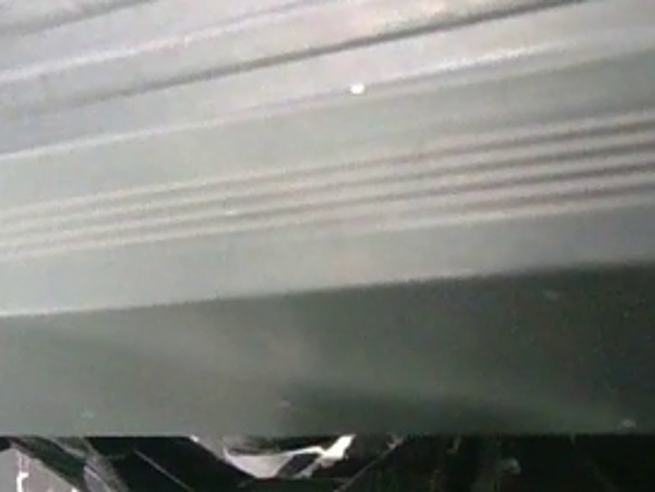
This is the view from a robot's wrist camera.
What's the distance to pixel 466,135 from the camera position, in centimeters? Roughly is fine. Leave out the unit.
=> 6
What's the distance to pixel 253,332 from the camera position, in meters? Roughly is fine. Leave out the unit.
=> 0.07
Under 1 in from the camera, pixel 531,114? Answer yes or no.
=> no
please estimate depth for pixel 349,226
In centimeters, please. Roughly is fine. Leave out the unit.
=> 7
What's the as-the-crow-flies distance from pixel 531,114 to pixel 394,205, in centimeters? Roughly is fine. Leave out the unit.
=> 1
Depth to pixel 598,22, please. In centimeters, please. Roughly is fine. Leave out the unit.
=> 6
